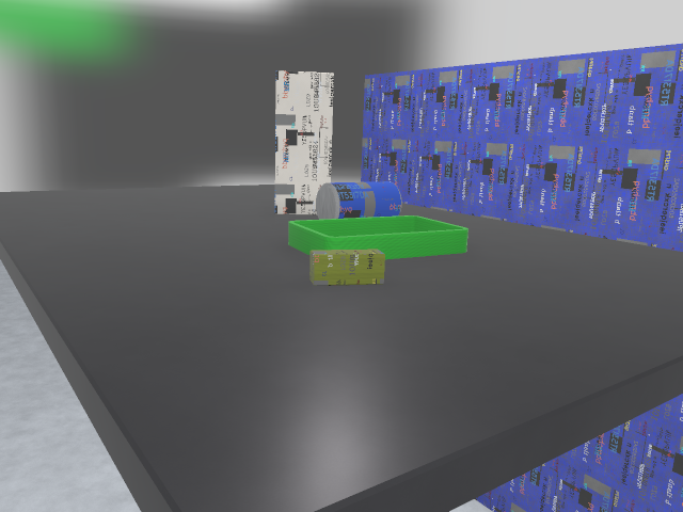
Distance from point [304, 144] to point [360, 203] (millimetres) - 177 millimeters
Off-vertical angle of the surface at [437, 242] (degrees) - 0°
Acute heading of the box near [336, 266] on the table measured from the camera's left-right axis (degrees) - 13°
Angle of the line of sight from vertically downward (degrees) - 78°
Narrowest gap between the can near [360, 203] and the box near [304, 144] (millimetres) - 71 millimeters
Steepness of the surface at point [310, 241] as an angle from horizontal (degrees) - 90°
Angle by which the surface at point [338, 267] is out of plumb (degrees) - 0°
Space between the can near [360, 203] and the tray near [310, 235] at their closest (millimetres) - 67 millimeters
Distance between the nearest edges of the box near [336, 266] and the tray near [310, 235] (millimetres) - 66 millimeters
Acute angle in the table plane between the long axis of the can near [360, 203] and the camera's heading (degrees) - 57°
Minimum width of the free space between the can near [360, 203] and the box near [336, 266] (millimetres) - 278 millimeters
